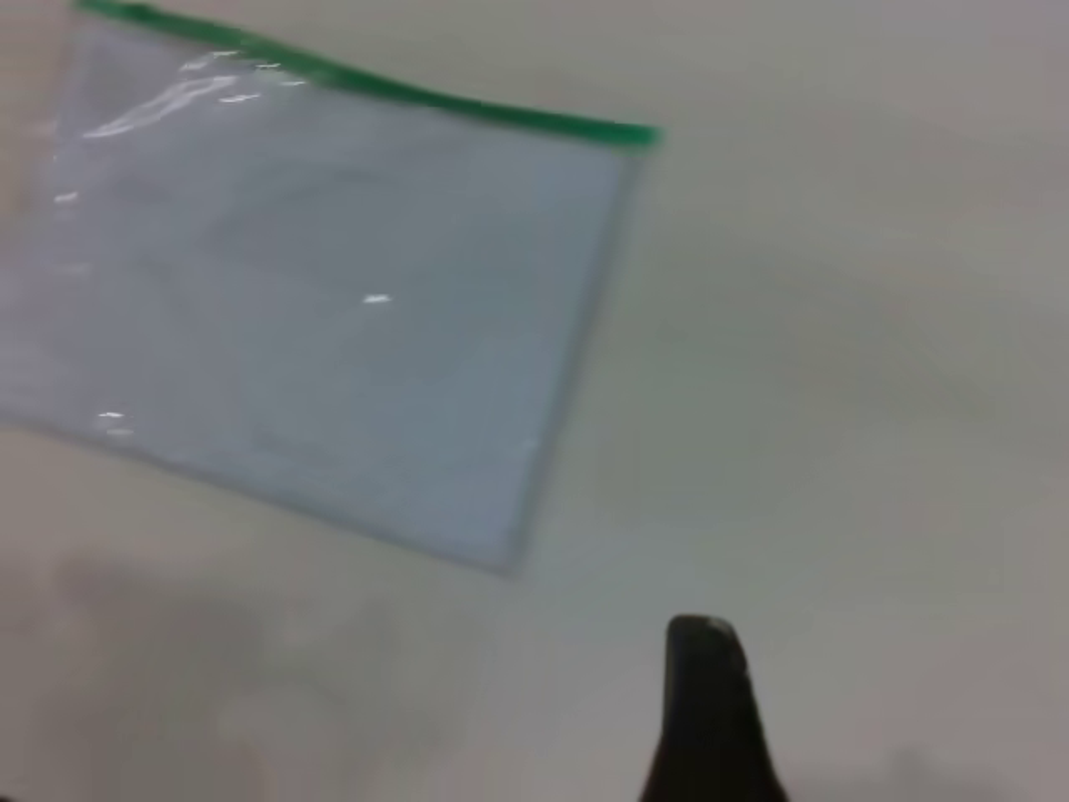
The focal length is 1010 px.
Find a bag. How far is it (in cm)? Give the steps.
Location: (334, 318)
Opposite edges: (244, 492), (365, 71)
Apparent size = sqrt((365 - 244)^2 + (492 - 71)^2) = 438 px
Physical size: about 23.0 cm
Depth = focal length * physical size / apparent size = 1010 * 23.0 / 438 = 53.0 cm
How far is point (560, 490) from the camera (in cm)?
45.9
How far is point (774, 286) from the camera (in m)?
0.478
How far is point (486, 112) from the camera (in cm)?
52.8
